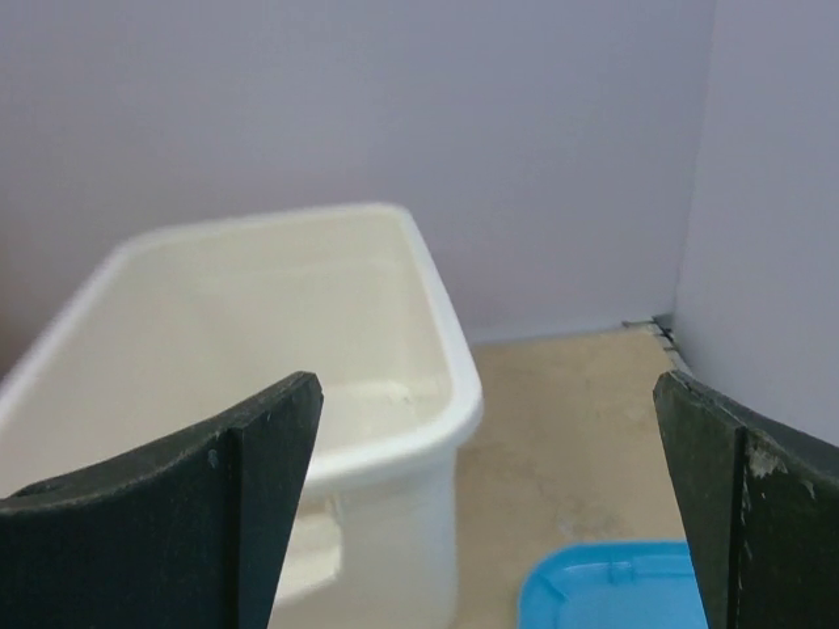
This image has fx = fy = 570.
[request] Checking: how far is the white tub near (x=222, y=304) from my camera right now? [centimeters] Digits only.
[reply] 49.6
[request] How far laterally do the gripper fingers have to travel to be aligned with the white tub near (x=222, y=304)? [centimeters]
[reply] 23.6 left
